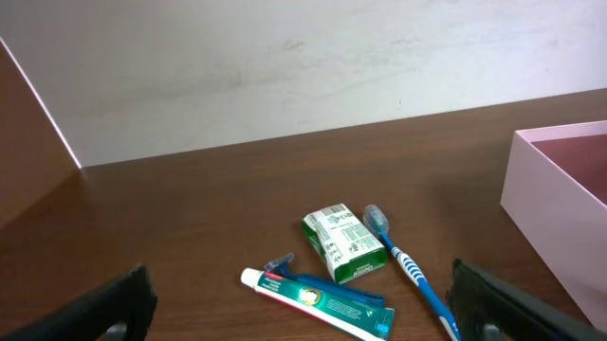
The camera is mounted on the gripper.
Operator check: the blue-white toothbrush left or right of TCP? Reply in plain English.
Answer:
To reach the blue-white toothbrush, the hand has to go right.
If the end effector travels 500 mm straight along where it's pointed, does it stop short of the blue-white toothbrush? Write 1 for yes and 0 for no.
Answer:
0
